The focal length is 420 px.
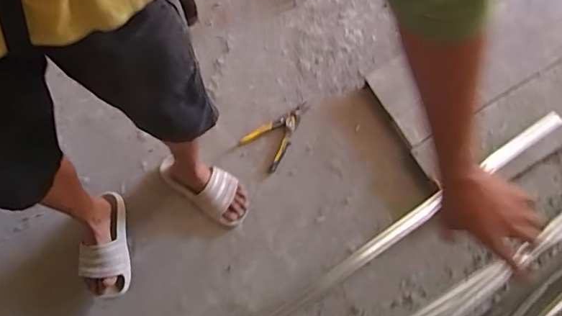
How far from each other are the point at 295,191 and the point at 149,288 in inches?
18.36

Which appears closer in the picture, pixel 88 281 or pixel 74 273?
pixel 88 281

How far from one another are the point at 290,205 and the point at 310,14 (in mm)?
619

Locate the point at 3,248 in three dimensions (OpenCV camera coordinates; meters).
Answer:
(-0.766, 0.251, 1.182)

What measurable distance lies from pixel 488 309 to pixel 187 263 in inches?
31.05

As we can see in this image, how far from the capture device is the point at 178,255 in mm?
1155

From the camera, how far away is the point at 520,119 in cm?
117.6

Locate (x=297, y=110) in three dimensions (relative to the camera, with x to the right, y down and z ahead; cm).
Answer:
(4.8, -13.9, 123.4)

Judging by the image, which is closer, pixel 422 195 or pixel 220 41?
pixel 422 195

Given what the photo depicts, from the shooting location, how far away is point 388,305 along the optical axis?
109.6 centimetres

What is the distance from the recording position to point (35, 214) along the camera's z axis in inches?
47.37

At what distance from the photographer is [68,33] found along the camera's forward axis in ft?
1.535

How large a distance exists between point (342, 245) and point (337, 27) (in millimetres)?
677

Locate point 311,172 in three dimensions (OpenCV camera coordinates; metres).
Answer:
(0.089, 0.041, 1.211)

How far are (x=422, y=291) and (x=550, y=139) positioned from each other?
20.63 inches

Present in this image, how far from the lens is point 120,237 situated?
1.114 meters

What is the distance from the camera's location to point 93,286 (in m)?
1.045

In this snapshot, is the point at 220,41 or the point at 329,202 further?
the point at 220,41

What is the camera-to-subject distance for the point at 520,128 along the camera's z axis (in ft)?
3.802

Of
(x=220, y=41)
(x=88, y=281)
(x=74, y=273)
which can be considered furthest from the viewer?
(x=220, y=41)

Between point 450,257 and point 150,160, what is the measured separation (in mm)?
875

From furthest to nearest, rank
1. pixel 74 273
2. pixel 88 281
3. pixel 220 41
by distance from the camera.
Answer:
pixel 220 41, pixel 74 273, pixel 88 281

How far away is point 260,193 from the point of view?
1191mm
